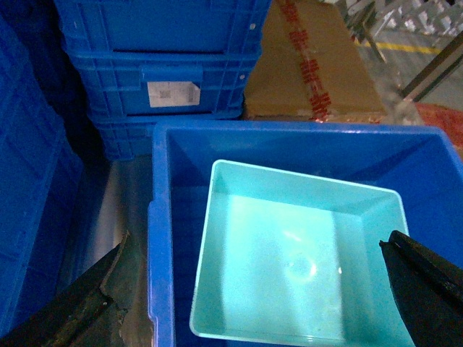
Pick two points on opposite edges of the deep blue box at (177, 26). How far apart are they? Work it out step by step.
Physical size ~ 29.7 cm
Endpoints: (61, 26), (262, 26)
Apparent size = 262 - 61 = 201 px
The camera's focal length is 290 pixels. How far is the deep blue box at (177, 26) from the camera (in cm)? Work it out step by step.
Depth = focal length * physical size / apparent size = 290 * 29.7 / 201 = 42.9 cm
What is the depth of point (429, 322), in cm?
8.2
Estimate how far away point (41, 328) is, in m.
0.06
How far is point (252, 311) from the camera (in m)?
0.46
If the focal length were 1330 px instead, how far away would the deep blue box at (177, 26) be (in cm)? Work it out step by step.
Depth = focal length * physical size / apparent size = 1330 * 29.7 / 201 = 196.5 cm
